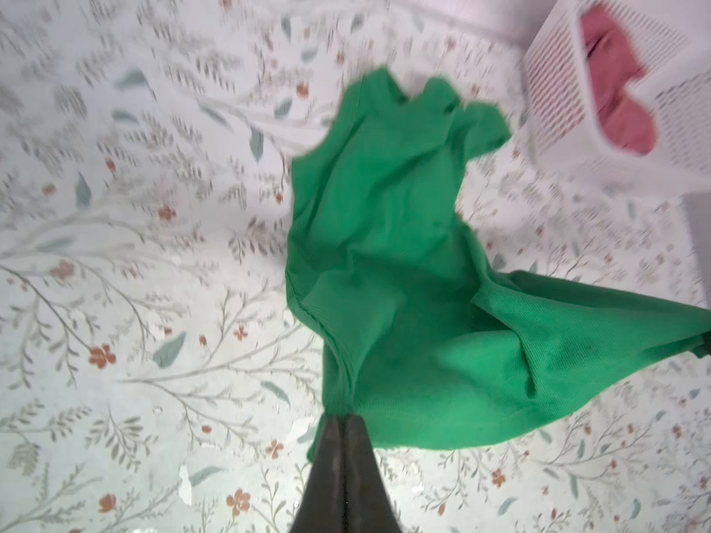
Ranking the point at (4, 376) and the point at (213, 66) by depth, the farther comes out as the point at (213, 66).
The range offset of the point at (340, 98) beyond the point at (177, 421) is 114 millimetres.
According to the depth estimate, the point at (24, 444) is 217 millimetres from the camera.
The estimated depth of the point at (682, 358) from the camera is 489 millimetres.
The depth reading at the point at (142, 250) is 266 millimetres.
